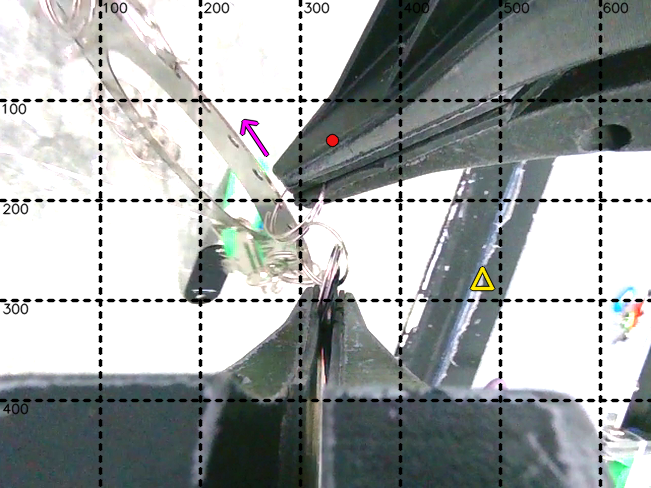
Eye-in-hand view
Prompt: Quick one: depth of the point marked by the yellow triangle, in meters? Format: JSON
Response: {"value_m": 0.410}

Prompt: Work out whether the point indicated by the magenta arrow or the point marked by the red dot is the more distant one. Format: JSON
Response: {"value": "point indicated by the magenta arrow"}

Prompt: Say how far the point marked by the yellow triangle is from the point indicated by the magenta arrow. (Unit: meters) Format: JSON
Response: {"value_m": 0.267}

